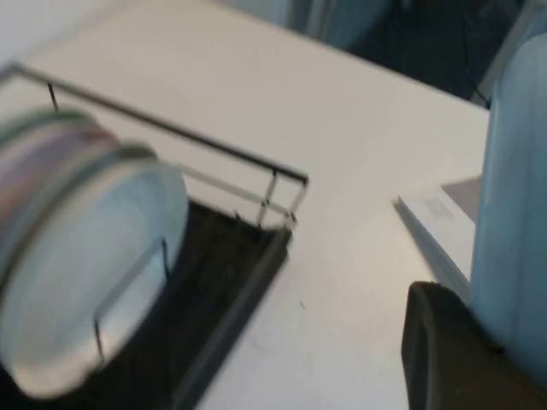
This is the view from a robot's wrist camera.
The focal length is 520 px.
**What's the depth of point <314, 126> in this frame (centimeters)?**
63 cm

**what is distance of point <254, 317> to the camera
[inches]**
18 in

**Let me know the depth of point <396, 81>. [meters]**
0.69 m

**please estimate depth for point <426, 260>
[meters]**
0.51 m

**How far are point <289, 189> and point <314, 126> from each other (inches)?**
4 in

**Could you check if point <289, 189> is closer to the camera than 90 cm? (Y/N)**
Y

